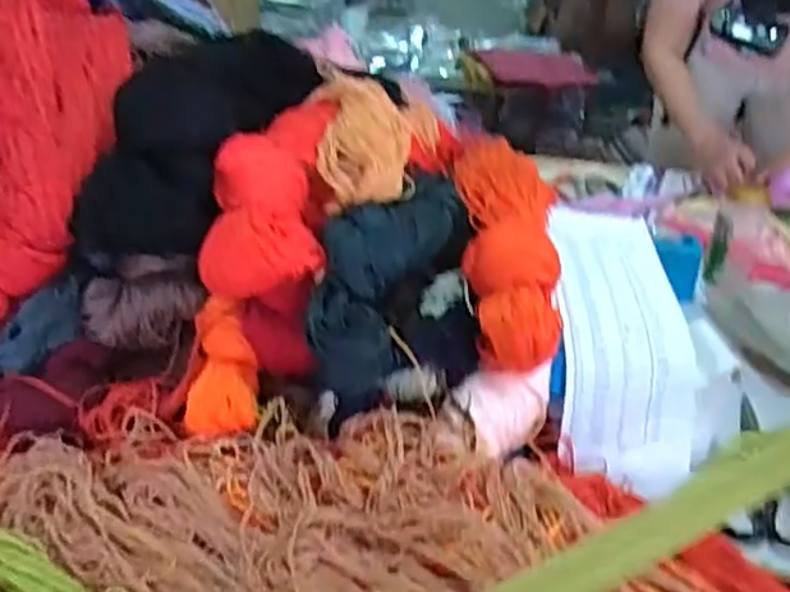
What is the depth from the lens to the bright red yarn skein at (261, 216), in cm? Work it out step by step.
Edge pixels: (256, 133), (256, 297)
Physical span across the view ≈ 12.0 cm
Apparent span = 297 - 133 = 164 px
Focal length ≈ 800 px
Distance from the camera = focal length × physical span / apparent span = 800 × 12.0 / 164 = 58.5 cm
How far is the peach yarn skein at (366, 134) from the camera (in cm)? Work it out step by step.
Edge pixels: (336, 72), (335, 213)
Physical span across the view ≈ 11.7 cm
Apparent span = √((336 - 335)² + (213 - 72)²) = 141 px
Distance from the camera = focal length × physical span / apparent span = 800 × 11.7 / 141 = 66.4 cm
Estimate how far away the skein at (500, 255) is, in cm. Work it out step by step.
Edge pixels: (498, 137), (524, 372)
Physical span across the view ≈ 20.4 cm
Apparent span = √((524 - 498)² + (372 - 137)²) = 236 px
Distance from the camera = focal length × physical span / apparent span = 800 × 20.4 / 236 = 69.2 cm
